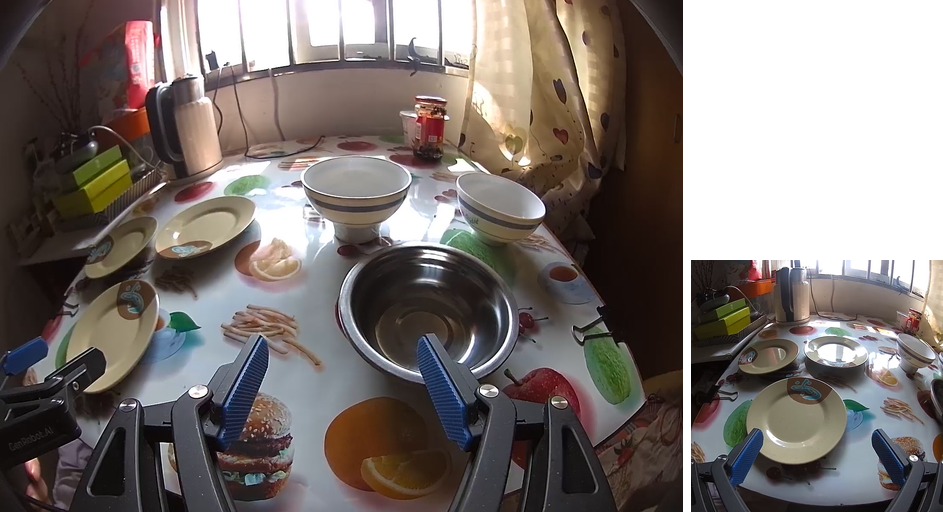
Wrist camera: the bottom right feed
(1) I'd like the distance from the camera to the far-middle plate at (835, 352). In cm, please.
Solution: 31.0 cm.
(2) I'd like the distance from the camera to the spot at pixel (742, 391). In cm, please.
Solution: 23.3 cm.
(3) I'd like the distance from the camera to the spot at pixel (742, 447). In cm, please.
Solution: 7.4 cm.
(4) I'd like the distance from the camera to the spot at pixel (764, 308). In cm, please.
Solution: 60.0 cm.
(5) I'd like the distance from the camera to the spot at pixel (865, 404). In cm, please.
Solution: 21.1 cm.
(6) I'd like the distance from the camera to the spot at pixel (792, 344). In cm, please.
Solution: 32.2 cm.
